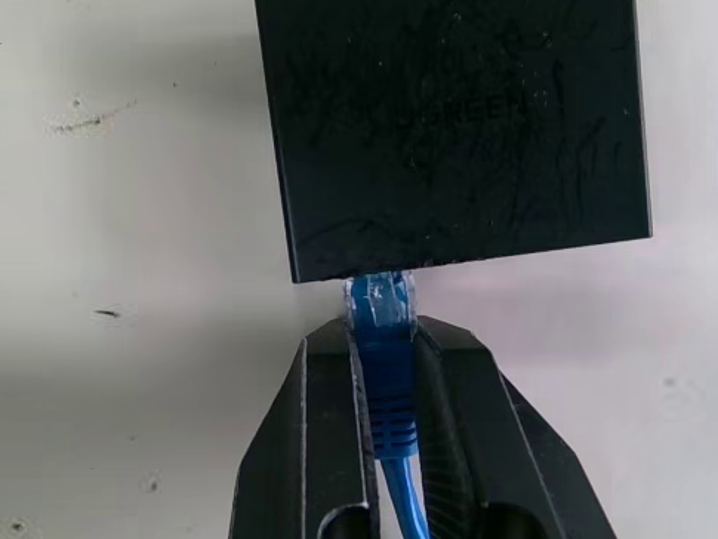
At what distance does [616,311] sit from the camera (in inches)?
4.61

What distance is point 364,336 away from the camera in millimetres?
93

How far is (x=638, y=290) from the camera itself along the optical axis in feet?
0.39

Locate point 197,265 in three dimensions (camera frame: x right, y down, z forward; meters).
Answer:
(-0.029, -0.001, 0.103)

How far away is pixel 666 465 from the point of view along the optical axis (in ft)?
0.39

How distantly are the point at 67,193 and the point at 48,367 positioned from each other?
3.1cm

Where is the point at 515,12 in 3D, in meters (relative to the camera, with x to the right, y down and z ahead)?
(0.020, -0.033, 0.079)

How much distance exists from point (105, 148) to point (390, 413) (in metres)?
0.07

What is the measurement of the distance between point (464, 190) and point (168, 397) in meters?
0.06

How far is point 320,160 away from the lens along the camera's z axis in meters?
0.08

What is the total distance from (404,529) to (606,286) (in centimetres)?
6.0

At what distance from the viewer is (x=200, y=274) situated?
0.10m

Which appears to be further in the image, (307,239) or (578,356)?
(578,356)

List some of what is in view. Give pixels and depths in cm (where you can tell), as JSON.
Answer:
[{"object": "small black box", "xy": [453, 113], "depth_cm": 8.0}, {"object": "blue Ethernet cable", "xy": [390, 394]}]

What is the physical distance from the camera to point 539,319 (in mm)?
113

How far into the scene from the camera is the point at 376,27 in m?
0.08

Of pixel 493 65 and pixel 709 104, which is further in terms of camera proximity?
pixel 709 104
